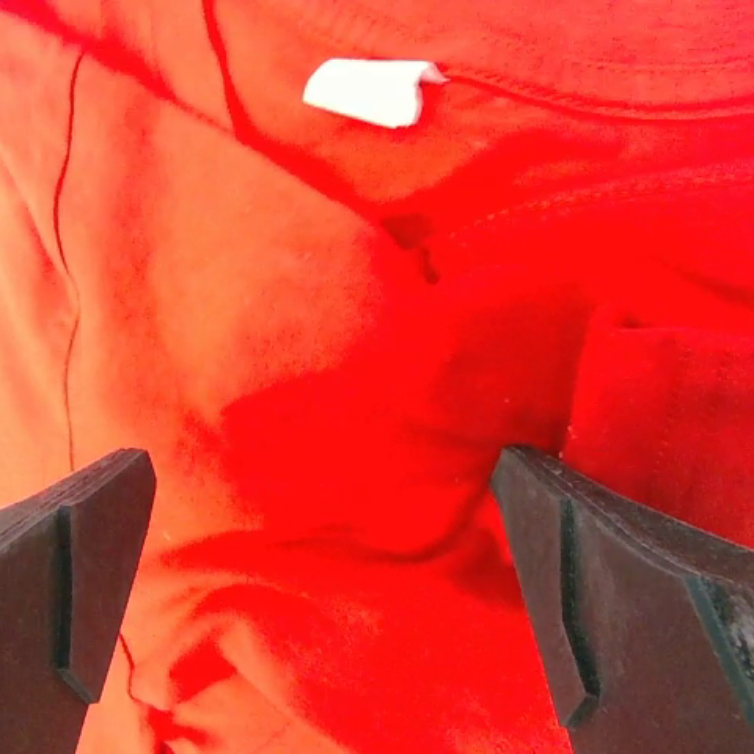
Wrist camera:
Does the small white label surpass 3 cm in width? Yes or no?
no

